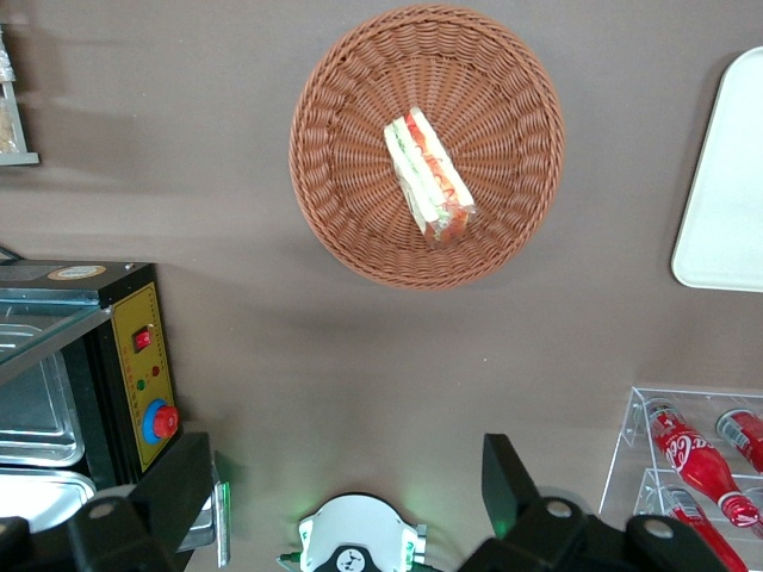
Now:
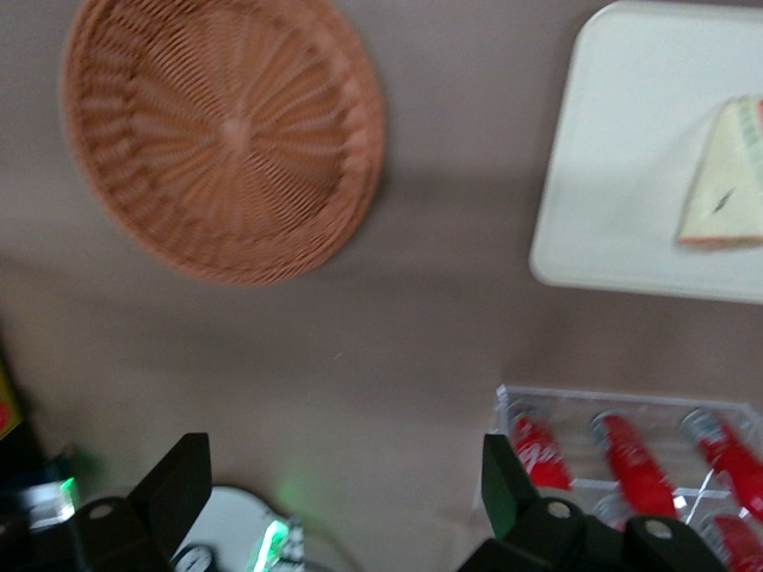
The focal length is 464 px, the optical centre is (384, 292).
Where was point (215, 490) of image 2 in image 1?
[349, 496]
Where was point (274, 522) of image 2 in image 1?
[406, 529]
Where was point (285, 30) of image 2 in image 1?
[476, 73]
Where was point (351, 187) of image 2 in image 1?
[526, 203]
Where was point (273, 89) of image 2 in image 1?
[459, 122]
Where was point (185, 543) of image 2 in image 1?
[334, 545]
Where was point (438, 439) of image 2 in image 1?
[570, 440]
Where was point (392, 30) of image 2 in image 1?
[564, 72]
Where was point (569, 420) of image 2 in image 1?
[697, 419]
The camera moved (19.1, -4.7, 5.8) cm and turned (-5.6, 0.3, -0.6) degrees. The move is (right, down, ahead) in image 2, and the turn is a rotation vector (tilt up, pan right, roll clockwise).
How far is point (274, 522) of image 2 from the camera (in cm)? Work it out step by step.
In image 1: (406, 529)
Lens distortion: small
Corrected for the turn = (406, 529) rotated by (5.6, -0.3, 0.6) degrees = (401, 475)
Parallax in x = 401 - 274 = 127 px
Pixels from centre = 401 - 384 = 17 px
Depth = (focal length * move right - pixels from centre * move ahead) / parallax = (464 * 19.1 - 17 * 5.8) / 127 = (8862.4 - 98.6) / 127 = 8763.8 / 127 = 69.0 cm
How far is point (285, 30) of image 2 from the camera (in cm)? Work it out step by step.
In image 1: (476, 73)
Lens distortion: small
Corrected for the turn = (476, 73) rotated by (5.6, -0.3, 0.6) degrees = (481, 16)
Parallax in x = 481 - 285 = 196 px
Pixels from centre = 481 - 384 = 97 px
Depth = (focal length * move right - pixels from centre * move ahead) / parallax = (464 * 19.1 - 97 * 5.8) / 196 = (8862.4 - 562.6) / 196 = 8299.8 / 196 = 42.3 cm
